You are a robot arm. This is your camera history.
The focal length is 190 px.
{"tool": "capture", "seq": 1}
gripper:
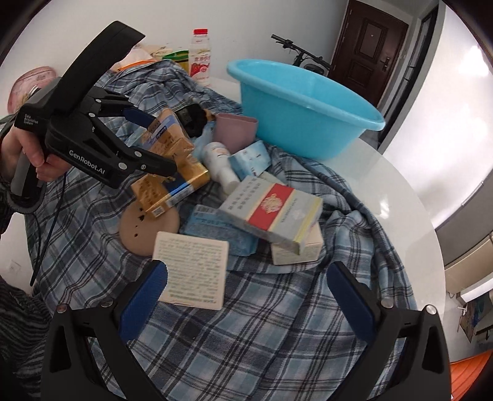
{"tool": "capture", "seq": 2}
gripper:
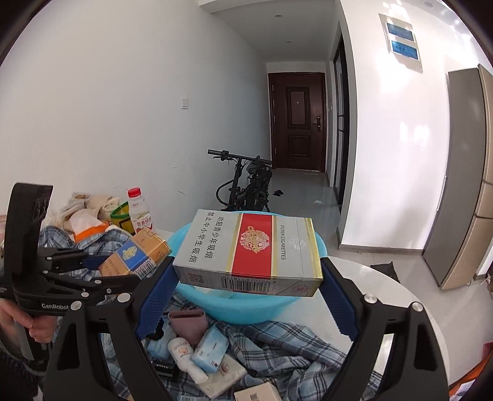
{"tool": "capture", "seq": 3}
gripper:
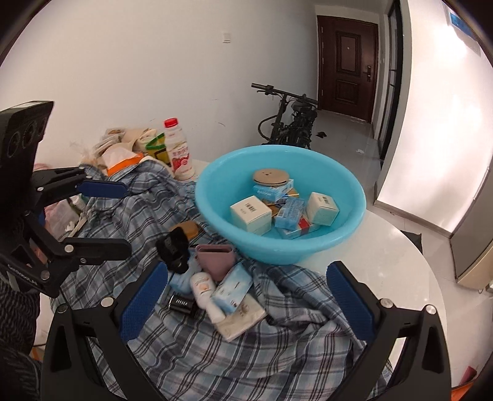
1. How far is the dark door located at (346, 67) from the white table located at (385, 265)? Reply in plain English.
The distance of the dark door located at (346, 67) from the white table located at (385, 265) is about 3979 mm.
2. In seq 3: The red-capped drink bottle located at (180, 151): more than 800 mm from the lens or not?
no
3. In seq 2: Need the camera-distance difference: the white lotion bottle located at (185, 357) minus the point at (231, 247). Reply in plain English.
The distance from the camera to the white lotion bottle located at (185, 357) exceeds that to the point at (231, 247) by 94 mm.
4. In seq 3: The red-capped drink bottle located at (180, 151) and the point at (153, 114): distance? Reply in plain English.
The real-world distance between the red-capped drink bottle located at (180, 151) and the point at (153, 114) is approximately 536 mm.
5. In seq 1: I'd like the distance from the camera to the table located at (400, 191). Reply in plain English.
The table located at (400, 191) is at a depth of 327 mm.
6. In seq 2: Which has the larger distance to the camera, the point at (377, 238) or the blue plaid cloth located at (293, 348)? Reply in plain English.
Of the point at (377, 238) and the blue plaid cloth located at (293, 348), the one with the larger depth is the point at (377, 238).
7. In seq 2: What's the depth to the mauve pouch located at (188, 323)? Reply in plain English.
The mauve pouch located at (188, 323) has a depth from the camera of 259 mm.
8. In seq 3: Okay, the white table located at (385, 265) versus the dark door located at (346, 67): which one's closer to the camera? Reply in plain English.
Measured from the camera, the closer of the white table located at (385, 265) and the dark door located at (346, 67) is the white table.
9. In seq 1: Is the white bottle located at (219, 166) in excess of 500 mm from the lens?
no
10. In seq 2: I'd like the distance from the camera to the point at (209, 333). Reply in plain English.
Along the camera's viewing axis, the point at (209, 333) is 251 mm out.
